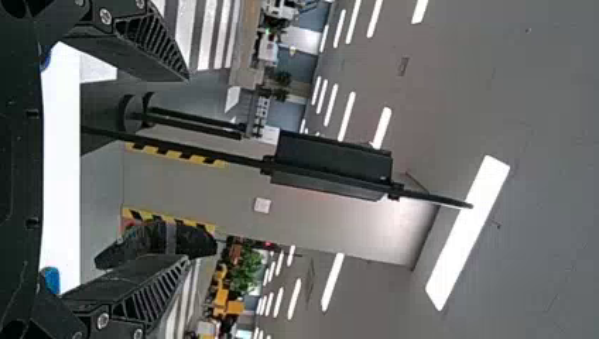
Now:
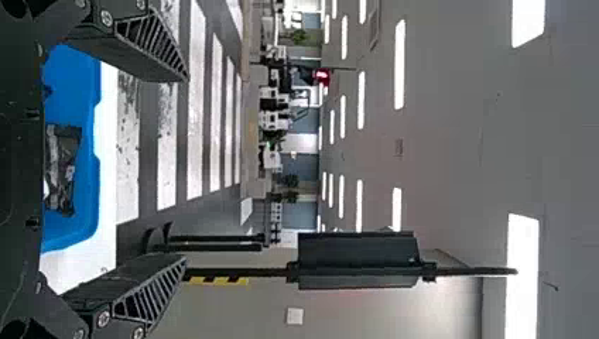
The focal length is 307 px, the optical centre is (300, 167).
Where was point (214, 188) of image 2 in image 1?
[202, 67]
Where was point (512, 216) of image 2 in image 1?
[487, 158]
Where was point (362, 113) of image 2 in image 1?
[375, 20]
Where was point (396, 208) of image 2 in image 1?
[381, 127]
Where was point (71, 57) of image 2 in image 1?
out of view
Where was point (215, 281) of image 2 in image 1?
[191, 159]
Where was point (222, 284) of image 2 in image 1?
[198, 163]
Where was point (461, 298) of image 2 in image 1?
[415, 218]
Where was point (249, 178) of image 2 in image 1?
[240, 65]
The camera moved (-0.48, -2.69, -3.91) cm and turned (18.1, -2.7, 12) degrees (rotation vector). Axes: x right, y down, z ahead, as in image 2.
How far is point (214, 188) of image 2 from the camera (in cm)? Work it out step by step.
Same point in image 1: (202, 67)
Lens distortion: small
With the camera's turn undone = (202, 67) rotated by (-18.1, 2.7, -12) degrees = (214, 187)
Parallax in y = 187 − 188 = -1 px, too small to triangulate
Depth ≈ 421.7 cm
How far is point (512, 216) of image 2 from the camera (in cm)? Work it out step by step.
Same point in image 1: (487, 158)
Lens distortion: small
With the camera's turn undone = (487, 158) rotated by (-18.1, 2.7, -12) degrees = (516, 215)
Parallax in x = 516 − 512 = 4 px, too small to triangulate
Depth ≈ 207.0 cm
